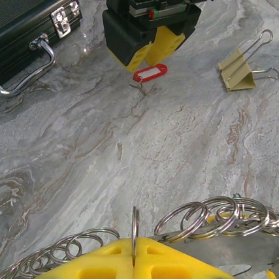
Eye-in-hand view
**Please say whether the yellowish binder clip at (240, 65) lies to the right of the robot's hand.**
yes

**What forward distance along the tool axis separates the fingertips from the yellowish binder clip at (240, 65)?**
Around 9.9 inches forward.

